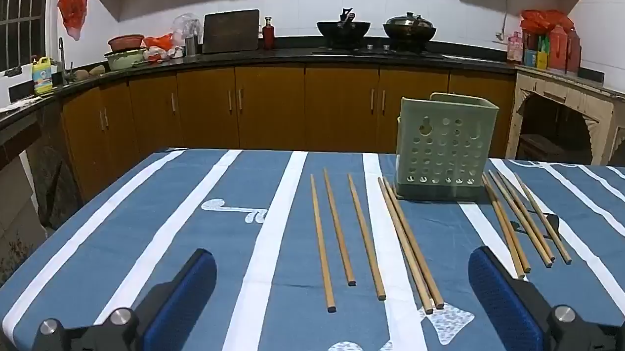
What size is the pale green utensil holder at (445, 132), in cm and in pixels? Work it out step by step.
Real span ≈ 16.0 cm
Opposite edges: (442, 200), (450, 93)
Span in the image = sqrt((450 - 442)^2 + (200 - 93)^2) = 107 px
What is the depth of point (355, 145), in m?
1.69
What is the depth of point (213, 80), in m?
1.52
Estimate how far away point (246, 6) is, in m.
1.88
